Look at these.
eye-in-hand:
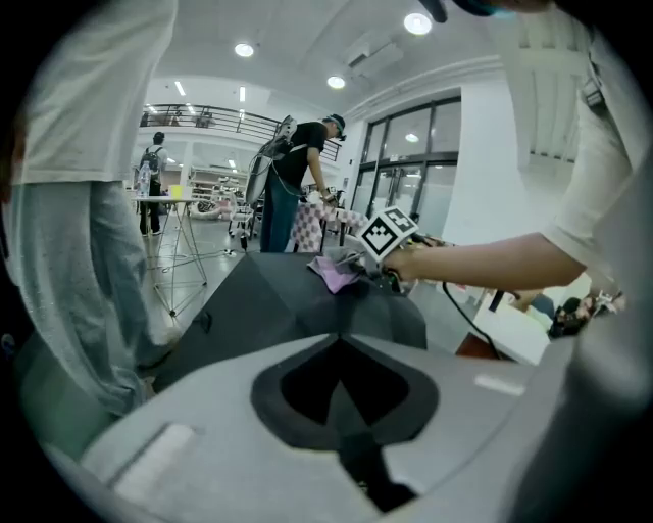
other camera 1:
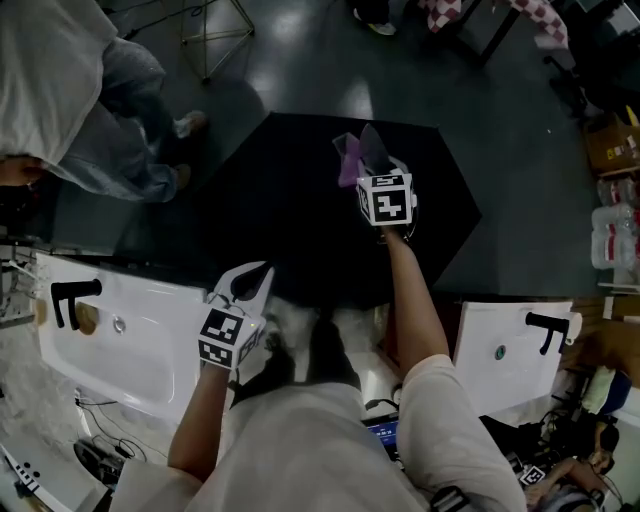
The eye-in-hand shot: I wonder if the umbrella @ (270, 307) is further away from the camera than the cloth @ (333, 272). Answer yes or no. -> No
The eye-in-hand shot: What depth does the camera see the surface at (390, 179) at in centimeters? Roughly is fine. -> 412
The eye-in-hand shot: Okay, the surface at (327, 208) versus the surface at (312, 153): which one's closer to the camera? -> surface at (312, 153)
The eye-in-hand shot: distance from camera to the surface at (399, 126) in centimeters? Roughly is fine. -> 367
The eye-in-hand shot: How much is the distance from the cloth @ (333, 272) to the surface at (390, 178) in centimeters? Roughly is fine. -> 477
